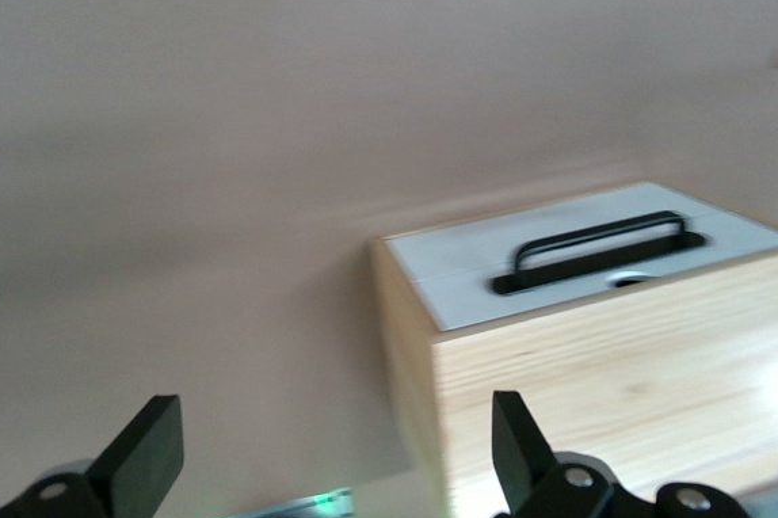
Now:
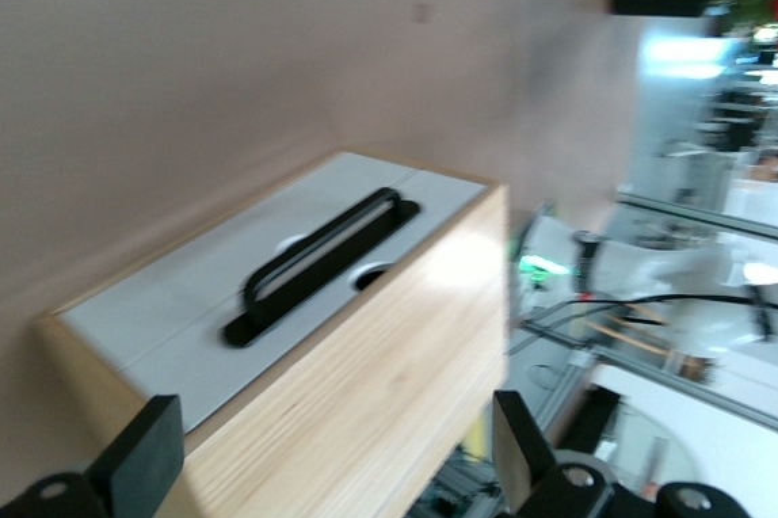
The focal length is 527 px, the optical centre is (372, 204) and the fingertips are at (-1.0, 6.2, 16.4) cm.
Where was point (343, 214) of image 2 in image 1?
[620, 222]
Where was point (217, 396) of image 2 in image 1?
[472, 318]
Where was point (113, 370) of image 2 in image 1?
[408, 281]
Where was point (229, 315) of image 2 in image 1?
[500, 272]
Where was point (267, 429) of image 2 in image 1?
[500, 359]
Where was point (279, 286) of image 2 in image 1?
[545, 264]
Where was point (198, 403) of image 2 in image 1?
[458, 317]
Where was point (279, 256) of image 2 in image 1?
[549, 238]
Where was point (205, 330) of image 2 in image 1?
[479, 276]
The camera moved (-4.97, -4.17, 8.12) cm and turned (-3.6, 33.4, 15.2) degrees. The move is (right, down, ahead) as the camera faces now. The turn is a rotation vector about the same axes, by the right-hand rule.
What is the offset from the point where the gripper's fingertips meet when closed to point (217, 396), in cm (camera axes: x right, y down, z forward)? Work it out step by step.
Same point in image 1: (472, 318)
Lens distortion: small
With the camera's turn undone = (472, 318) rotated by (3.6, -33.4, -15.2) degrees = (181, 299)
Disparity in y = 299 - 396 = -97 px
Pixels from centre = 299 - 204 = 95 px
Depth = (focal length * move down - pixels from centre * move ahead) / disparity = (527 * (-4.17) - 95 * 8.12) / (-97) = (-2197.59 - 771.4) / (-97) = -2968.99 / (-97) = 30.6 cm
Right of the camera ~ -9.1 cm
Down from the camera ~ 11.3 cm
From the fingertips = (right, down, depth) - fingertips = (-9.1, 11.3, 30.6) - (-1.0, 6.2, 16.4) = (-8.1, 5.1, 14.2) cm
Between the fingers? no
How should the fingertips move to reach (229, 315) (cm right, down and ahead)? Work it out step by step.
Same point in image 1: (500, 272)
Lens distortion: small
With the camera's turn undone = (500, 272) rotated by (3.6, -33.4, -15.2) degrees = (196, 245)
Disparity in y = 245 - 315 = -70 px
Pixels from centre = 245 - 204 = 41 px
Depth = (focal length * move down - pixels from centre * move ahead) / disparity = (527 * (-4.17) - 41 * 8.12) / (-70) = (-2197.59 - 332.92) / (-70) = -2530.51 / (-70) = 36.2 cm
Right of the camera = (x - centre x) * depth / focal length = (229 - 372) * 36.2 / 527 = -9.8 cm
Down from the camera = (y - centre y) * depth / focal length = (315 - 204) * 36.2 / 527 = 7.6 cm
From the fingertips = (right, down, depth) - fingertips = (-9.8, 7.6, 36.2) - (-1.0, 6.2, 16.4) = (-8.8, 1.4, 19.8) cm
Between the fingers? no
